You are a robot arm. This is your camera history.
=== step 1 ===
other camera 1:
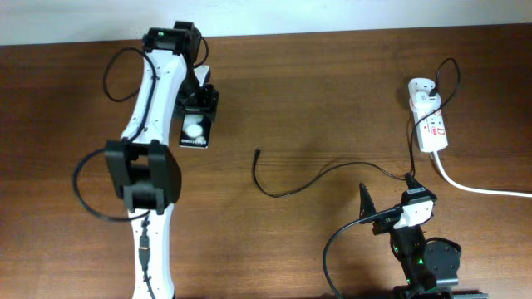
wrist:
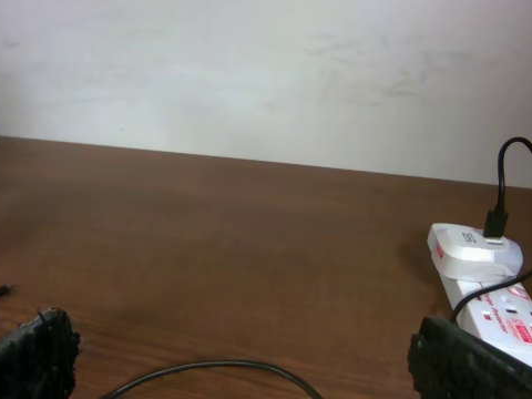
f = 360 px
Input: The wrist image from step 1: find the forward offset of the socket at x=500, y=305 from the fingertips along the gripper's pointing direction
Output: About 6.8 in
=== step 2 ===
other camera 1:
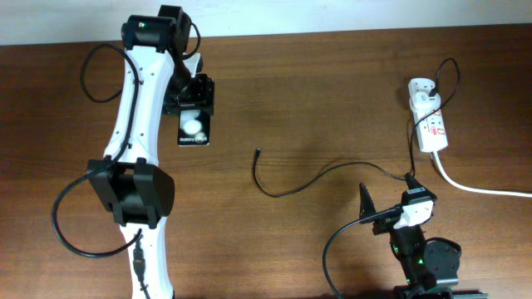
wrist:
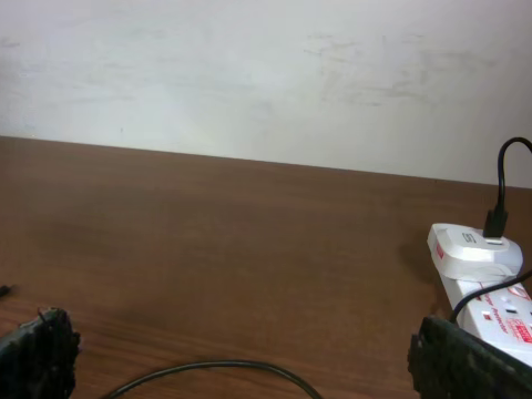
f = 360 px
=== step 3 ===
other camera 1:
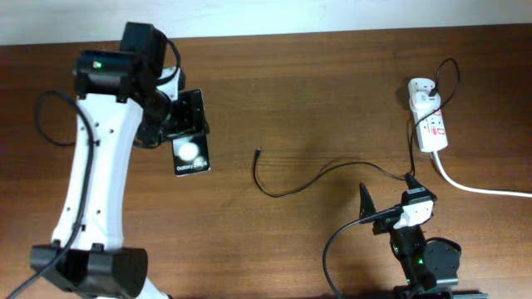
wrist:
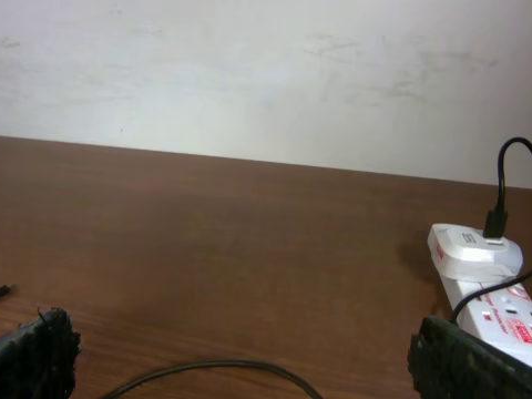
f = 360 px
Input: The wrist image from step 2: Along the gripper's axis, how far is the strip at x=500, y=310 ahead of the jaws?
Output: About 6.5 in
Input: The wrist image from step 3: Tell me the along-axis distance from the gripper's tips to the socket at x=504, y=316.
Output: About 6.3 in
